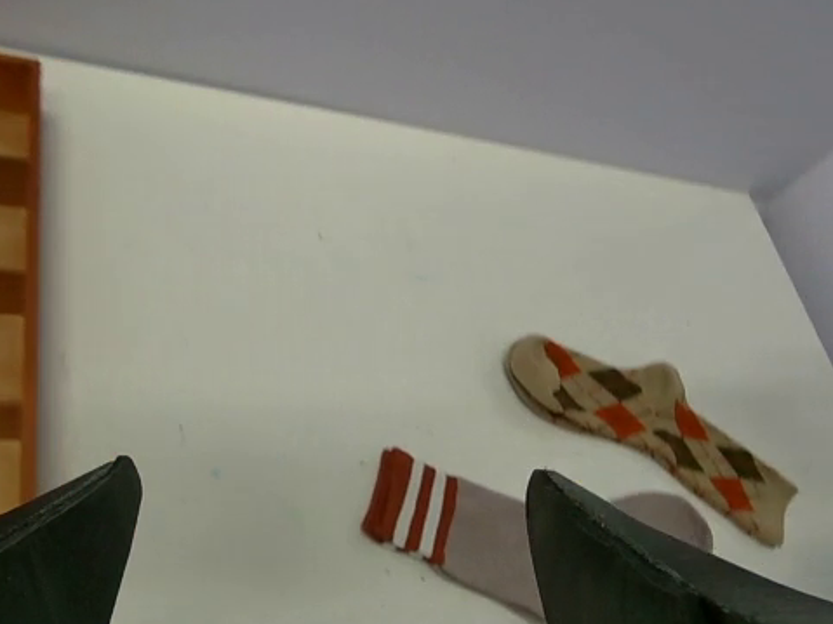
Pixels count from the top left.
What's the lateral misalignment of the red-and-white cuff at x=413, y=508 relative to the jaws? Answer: The lateral offset of the red-and-white cuff at x=413, y=508 from the gripper fingertips is 0.042 meters right.
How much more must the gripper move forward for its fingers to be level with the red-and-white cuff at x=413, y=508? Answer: The red-and-white cuff at x=413, y=508 lies ahead of the gripper tips, along the gripper axis, by 0.164 meters.
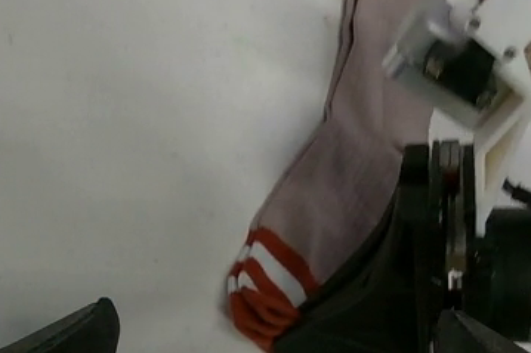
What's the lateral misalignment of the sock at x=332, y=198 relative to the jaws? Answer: The lateral offset of the sock at x=332, y=198 from the gripper fingertips is 0.023 meters right.
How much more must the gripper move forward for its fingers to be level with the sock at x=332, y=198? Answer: The sock at x=332, y=198 lies ahead of the gripper tips, along the gripper axis, by 0.148 meters.
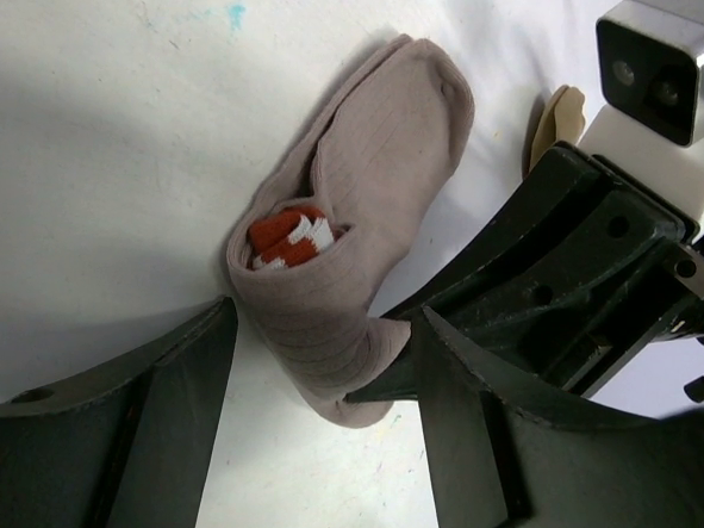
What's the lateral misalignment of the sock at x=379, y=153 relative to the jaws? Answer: The lateral offset of the sock at x=379, y=153 from the gripper fingertips is 0.021 meters right.
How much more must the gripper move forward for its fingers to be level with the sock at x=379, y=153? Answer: The sock at x=379, y=153 lies ahead of the gripper tips, along the gripper axis, by 0.073 meters.
